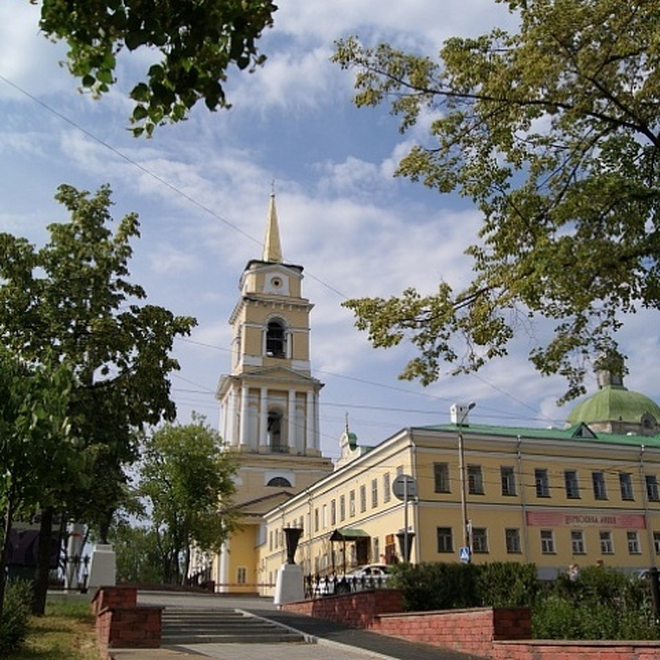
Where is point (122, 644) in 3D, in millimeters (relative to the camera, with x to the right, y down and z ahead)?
(-3273, 4963, 12703)

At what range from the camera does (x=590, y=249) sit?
9750 millimetres

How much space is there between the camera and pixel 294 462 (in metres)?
63.4

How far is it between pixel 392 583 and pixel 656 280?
878cm

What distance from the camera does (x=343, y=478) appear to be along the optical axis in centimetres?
4956

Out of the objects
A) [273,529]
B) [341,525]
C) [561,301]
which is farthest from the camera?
[273,529]

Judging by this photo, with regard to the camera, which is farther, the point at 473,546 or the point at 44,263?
the point at 473,546

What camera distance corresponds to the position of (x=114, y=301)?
1889cm

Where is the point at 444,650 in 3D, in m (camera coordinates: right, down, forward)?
(1.85, 5.20, 13.07)

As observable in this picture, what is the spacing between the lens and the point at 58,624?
15.8 meters

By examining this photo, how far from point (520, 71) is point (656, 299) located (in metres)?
3.50

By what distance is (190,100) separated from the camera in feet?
16.6

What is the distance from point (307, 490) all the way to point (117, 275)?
37.6 metres

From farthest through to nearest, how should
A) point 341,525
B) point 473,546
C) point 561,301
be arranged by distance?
point 341,525 → point 473,546 → point 561,301

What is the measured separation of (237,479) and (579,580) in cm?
4931

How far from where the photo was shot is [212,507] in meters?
53.0

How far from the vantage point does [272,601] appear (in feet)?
104

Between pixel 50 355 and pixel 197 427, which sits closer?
pixel 50 355

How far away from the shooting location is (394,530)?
135 ft

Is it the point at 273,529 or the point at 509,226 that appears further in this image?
the point at 273,529

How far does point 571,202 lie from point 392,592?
923cm

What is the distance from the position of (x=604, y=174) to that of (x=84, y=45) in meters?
7.61

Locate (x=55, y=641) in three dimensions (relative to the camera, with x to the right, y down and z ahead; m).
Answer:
(-4.57, 5.18, 13.40)
